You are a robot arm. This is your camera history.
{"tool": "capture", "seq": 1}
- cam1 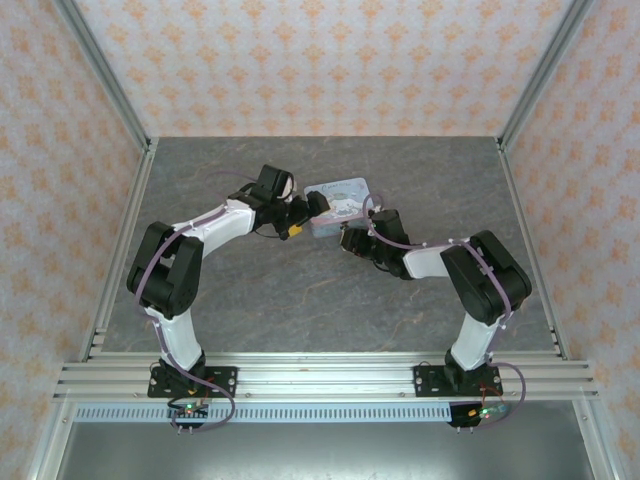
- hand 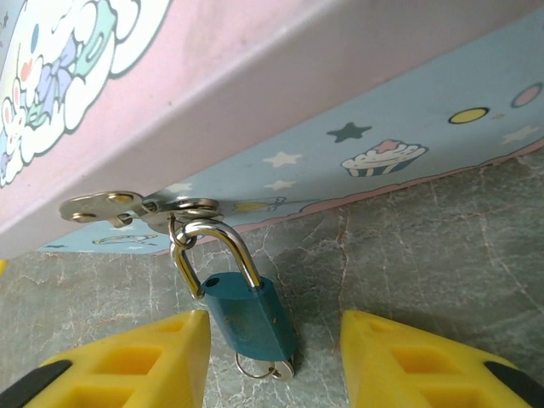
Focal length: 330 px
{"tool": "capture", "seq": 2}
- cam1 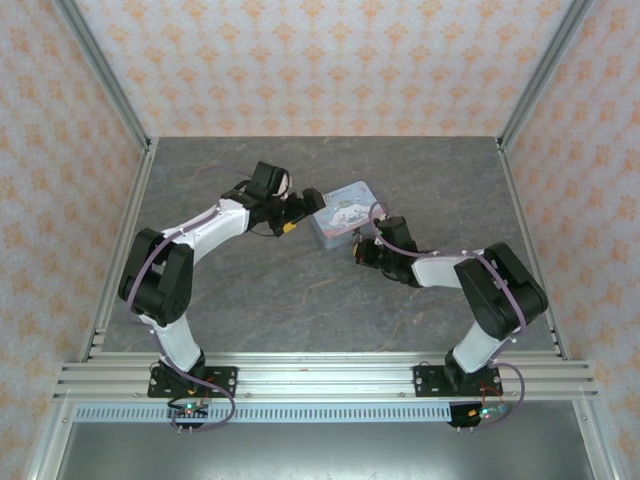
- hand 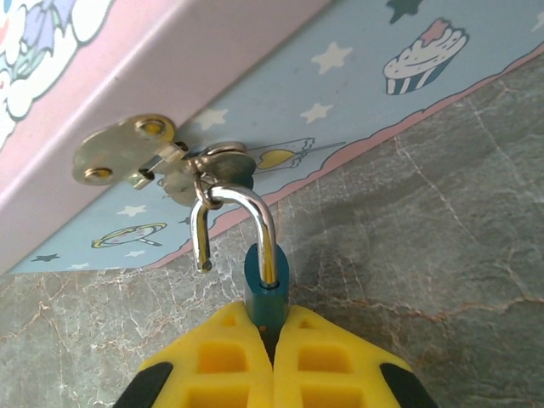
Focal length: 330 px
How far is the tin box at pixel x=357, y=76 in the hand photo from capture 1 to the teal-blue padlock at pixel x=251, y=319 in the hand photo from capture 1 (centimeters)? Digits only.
7.5

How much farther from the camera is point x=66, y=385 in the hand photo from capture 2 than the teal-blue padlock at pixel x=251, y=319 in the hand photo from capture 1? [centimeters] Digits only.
8.4

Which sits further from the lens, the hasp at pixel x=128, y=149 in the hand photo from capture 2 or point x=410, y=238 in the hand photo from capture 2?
point x=410, y=238 in the hand photo from capture 2

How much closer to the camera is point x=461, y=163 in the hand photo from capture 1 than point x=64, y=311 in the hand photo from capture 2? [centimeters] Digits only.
11.2

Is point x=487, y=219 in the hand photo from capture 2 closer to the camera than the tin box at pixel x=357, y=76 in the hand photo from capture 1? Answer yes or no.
No.

